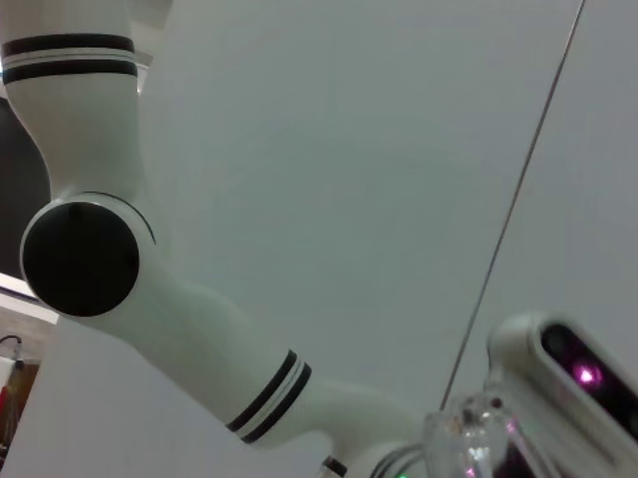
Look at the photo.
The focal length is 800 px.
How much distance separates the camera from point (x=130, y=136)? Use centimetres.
46.2
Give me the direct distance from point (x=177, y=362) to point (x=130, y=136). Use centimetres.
13.3
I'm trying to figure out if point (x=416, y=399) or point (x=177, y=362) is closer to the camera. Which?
point (x=177, y=362)
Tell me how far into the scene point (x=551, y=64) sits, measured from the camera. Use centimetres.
79.5
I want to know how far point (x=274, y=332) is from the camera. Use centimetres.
79.2
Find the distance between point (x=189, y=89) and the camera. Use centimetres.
80.9
